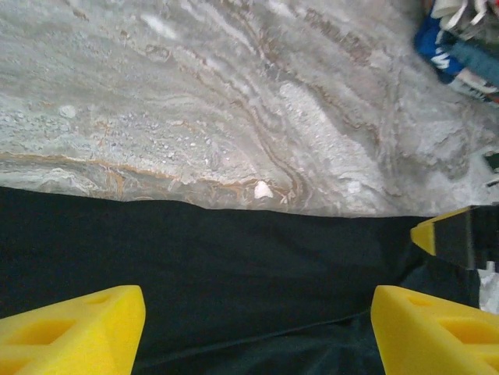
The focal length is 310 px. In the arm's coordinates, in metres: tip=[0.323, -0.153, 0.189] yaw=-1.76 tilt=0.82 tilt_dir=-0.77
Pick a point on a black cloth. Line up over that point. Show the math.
Black cloth: pixel (253, 292)
Where the gripper would land: (146, 273)
Error right in the picture ≈ 0.094 m
Error up in the picture ≈ -0.020 m
Picture right, in the arm's axes = (cos(yaw), sin(yaw)) = (cos(-1.76), sin(-1.76)) = (-0.188, -0.982)
Picture up, in the arm's axes = (-sin(yaw), cos(yaw)) = (0.982, -0.188)
Move = error right × picture right + error up × picture up = 0.094 × (-0.188, -0.982) + (-0.020) × (0.982, -0.188) = (-0.037, -0.089) m
Target = tip + move = (0.323, -0.153) + (-0.037, -0.089) = (0.286, -0.242) m
Length of the move = √((-0.037)² + (-0.089)²) = 0.096 m
Already lined up (within 0.02 m)? 0.096 ≥ 0.02, so no
